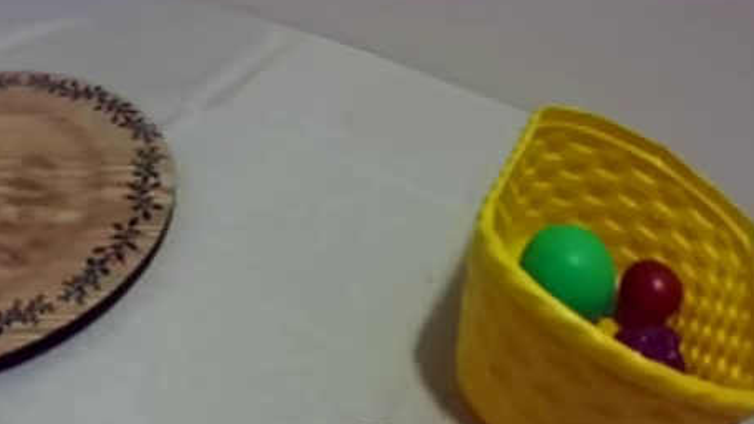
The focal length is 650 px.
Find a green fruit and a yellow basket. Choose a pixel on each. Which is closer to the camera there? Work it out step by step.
Green fruit: at (565, 259), depth ≈ 38.1 cm
Yellow basket: at (600, 411), depth ≈ 27.9 cm
Depths: 27.9 < 38.1
Closer: yellow basket
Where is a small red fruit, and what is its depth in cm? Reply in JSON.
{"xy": [650, 290], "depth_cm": 40.5}
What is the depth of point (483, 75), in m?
0.607
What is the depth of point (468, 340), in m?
0.322
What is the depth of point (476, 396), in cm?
32.7
